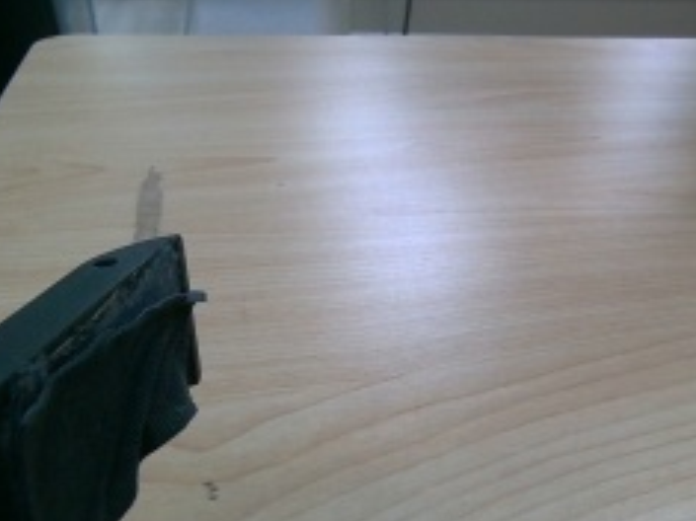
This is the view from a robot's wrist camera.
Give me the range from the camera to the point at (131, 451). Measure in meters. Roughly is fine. About 0.08 m
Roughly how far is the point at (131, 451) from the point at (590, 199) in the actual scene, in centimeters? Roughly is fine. About 25 cm
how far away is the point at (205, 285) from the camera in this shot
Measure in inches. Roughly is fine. About 9 in
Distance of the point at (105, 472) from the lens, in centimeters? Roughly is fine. About 7 cm
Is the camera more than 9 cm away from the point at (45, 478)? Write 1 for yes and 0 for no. 0
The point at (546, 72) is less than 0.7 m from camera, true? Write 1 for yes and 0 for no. 1
